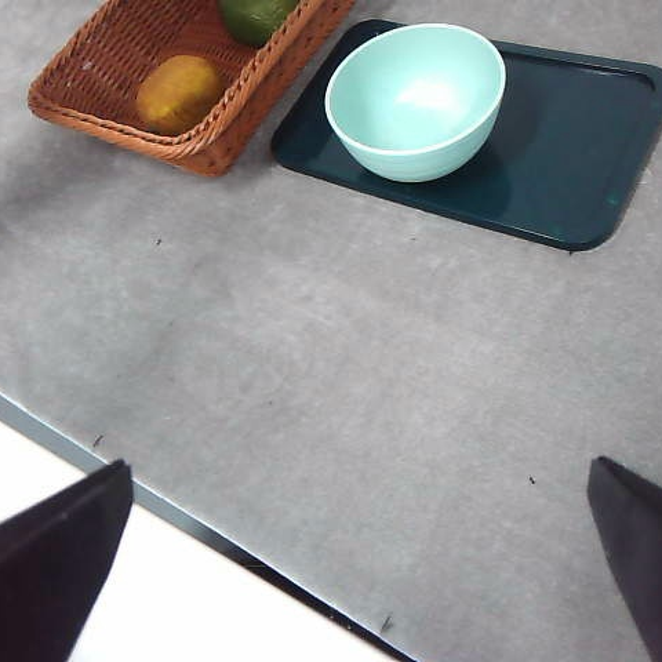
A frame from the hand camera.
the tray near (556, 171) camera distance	42.6 centimetres.
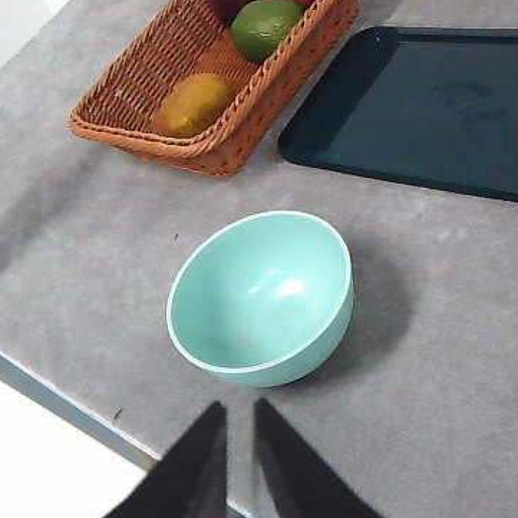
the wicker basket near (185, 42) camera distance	65.8 centimetres.
